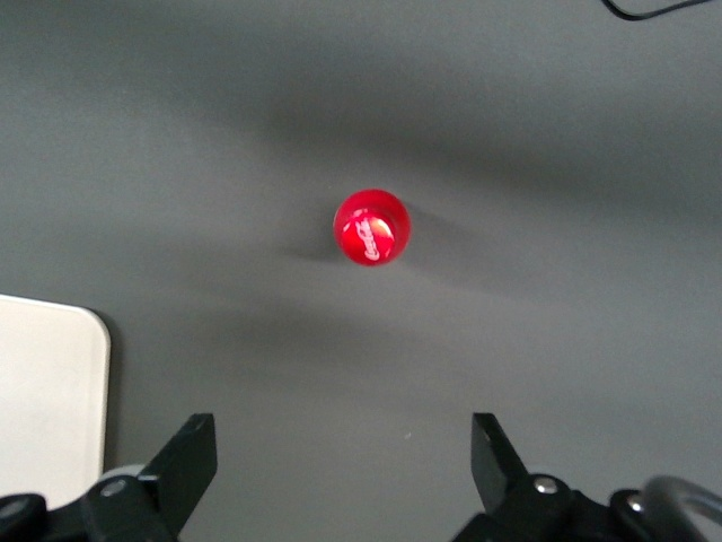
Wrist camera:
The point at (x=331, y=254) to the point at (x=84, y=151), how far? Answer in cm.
24.1 centimetres

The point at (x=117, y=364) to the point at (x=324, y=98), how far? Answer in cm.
31.8 centimetres

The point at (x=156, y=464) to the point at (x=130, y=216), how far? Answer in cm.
34.4 centimetres

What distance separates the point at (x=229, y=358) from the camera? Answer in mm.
415 millimetres

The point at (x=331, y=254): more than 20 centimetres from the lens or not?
Yes

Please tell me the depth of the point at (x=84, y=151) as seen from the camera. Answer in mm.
388 millimetres

